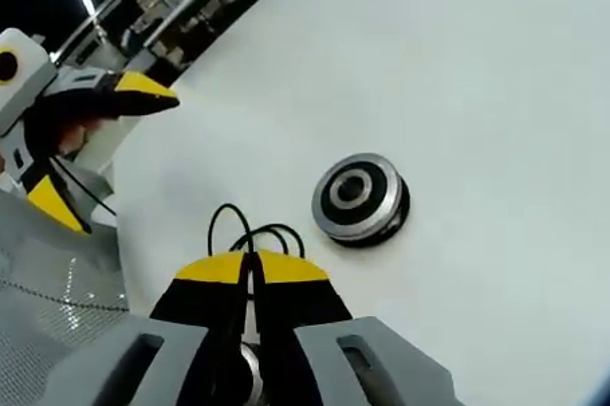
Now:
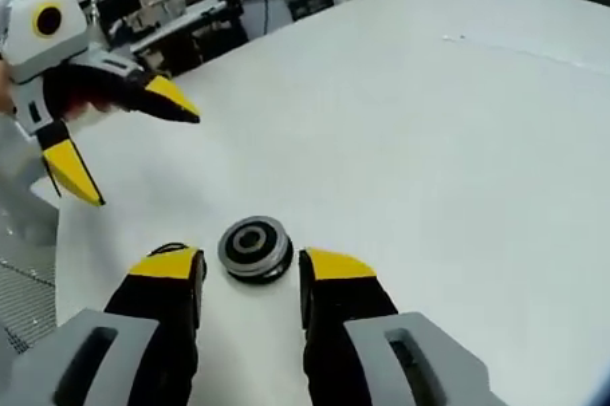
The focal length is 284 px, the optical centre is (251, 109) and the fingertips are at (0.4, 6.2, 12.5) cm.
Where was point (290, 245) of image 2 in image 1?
[404, 186]
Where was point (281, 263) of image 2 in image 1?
[398, 211]
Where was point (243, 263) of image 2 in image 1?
[346, 223]
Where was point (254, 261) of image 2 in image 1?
[360, 218]
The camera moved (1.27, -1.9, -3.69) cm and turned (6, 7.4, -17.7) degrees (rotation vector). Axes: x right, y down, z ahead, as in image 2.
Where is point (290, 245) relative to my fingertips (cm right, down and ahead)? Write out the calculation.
Match in image 1: (404, 186)
Lens distortion: too large to triangulate
Estimated depth ≈ 15.1 cm
Right of the camera ≈ 2.3 cm
Down from the camera ≈ 8.0 cm
Offset = (right, down, depth) − fingertips = (2.3, 8.0, 15.1) − (0.4, 6.2, 12.5) = (1.9, 1.8, 2.6) cm
If I closed now, would that point be between the fingertips? no
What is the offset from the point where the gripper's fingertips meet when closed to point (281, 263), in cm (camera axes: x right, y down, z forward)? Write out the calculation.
Match in image 1: (398, 211)
Lens distortion: too large to triangulate
Estimated depth ≈ 14.1 cm
Right of the camera ≈ 1.7 cm
Down from the camera ≈ 8.6 cm
Offset = (right, down, depth) − fingertips = (1.7, 8.6, 14.1) − (0.4, 6.2, 12.5) = (1.3, 2.4, 1.6) cm
If I closed now, would that point be between the fingertips? no
